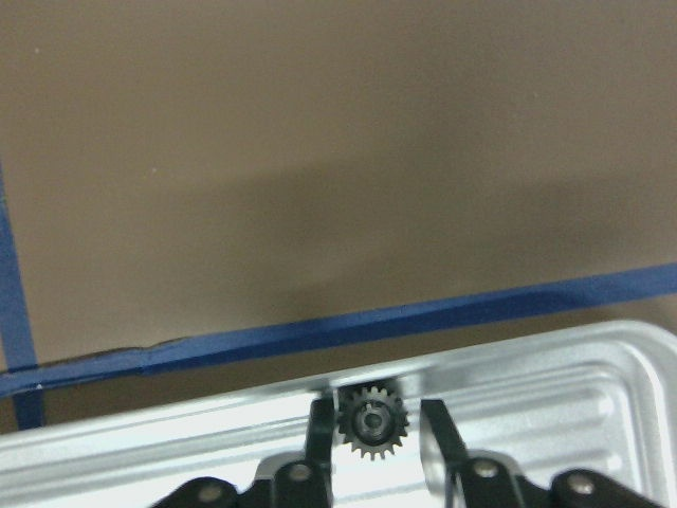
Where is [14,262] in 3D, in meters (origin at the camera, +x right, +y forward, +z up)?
(-0.106, 0.159, -0.003)

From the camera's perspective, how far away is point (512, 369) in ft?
0.510

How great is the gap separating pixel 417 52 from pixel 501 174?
47 millimetres

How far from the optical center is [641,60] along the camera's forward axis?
0.156 meters

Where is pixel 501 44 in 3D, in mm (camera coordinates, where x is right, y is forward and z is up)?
(51, 156, 67)

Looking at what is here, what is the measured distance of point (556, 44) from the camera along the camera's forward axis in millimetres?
156

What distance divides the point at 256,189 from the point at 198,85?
0.125 ft

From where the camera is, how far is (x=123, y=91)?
0.158 metres

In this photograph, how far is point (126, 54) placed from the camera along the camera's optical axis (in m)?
0.157

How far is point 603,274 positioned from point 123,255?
0.155m

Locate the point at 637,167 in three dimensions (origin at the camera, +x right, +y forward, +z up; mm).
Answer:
(95, 157, 28)

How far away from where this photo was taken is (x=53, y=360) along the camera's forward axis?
0.160m

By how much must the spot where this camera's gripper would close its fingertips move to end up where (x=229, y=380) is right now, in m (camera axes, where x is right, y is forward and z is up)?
(-0.048, 0.000, 0.016)

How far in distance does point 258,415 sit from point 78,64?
12.6cm

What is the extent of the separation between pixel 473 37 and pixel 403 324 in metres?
0.094

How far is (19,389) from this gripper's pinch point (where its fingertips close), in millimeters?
118

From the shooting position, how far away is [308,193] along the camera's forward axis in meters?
0.158

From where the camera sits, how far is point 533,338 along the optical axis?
153 mm

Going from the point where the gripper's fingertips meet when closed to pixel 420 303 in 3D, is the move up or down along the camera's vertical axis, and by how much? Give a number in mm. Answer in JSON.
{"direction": "up", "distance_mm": 42}

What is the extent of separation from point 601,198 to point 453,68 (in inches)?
2.49

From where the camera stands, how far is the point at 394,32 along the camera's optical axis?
6.17 inches

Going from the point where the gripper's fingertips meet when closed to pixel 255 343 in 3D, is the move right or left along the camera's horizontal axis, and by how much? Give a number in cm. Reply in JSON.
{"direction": "left", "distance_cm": 3.9}
